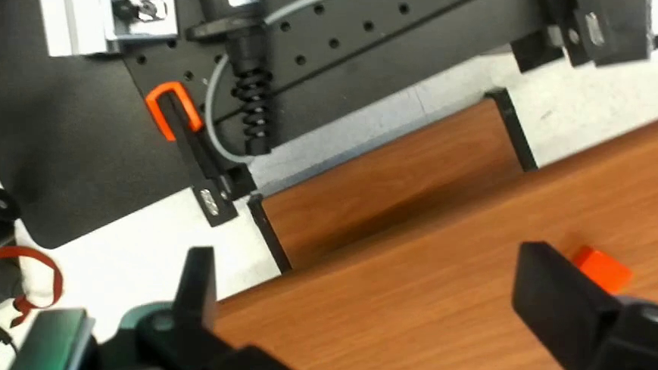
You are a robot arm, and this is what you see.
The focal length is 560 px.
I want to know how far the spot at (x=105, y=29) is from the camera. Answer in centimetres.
37.0 cm.

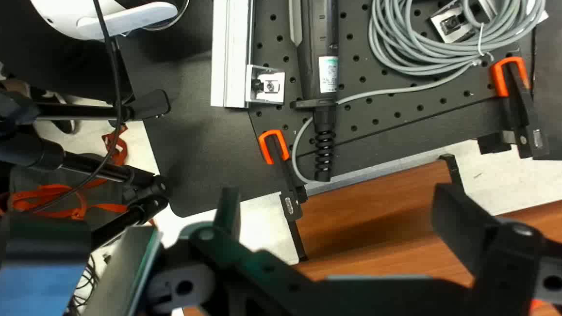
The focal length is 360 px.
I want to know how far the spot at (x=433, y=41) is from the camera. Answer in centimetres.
39.5 cm.

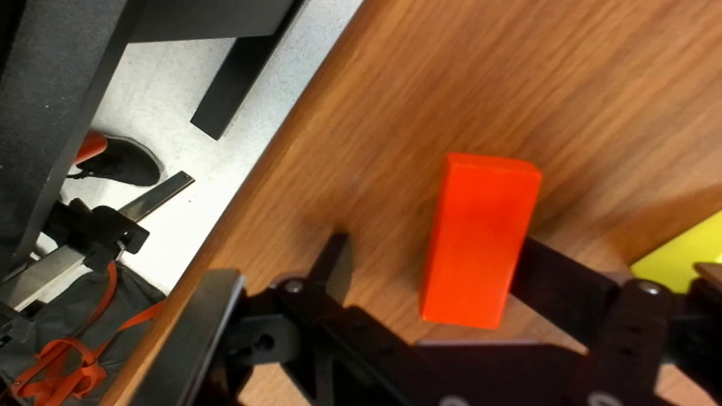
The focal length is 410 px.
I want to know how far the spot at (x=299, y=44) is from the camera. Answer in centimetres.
84.9 cm.

